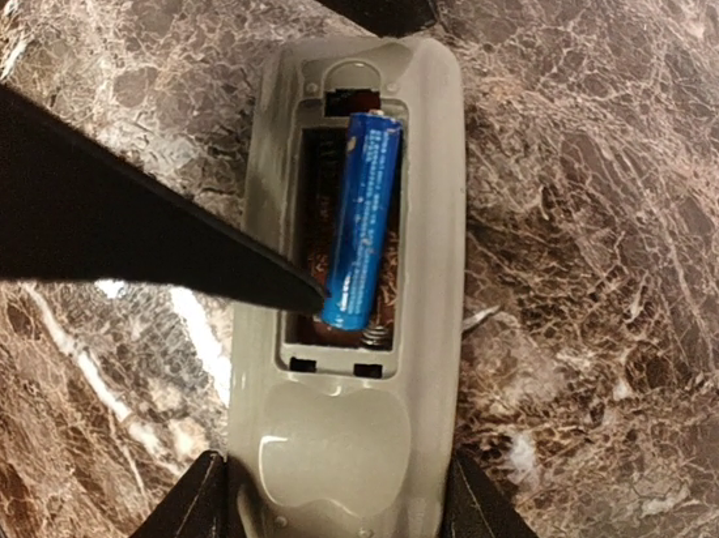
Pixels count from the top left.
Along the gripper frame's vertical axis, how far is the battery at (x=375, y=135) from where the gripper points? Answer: 70mm up
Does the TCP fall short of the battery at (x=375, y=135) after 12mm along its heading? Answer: yep
